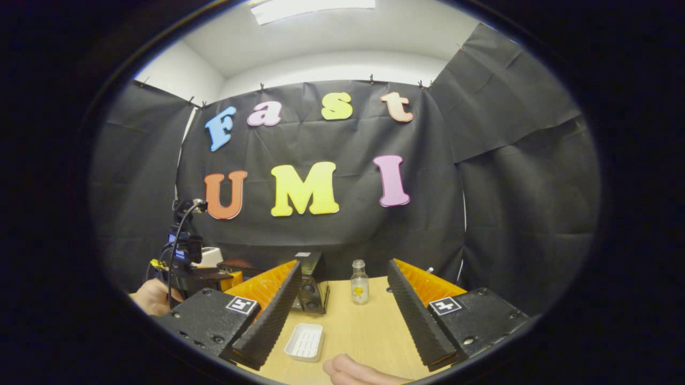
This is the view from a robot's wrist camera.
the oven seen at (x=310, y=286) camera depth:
40 cm
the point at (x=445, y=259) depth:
79 cm
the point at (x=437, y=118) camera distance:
90 cm
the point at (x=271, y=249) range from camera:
79 cm
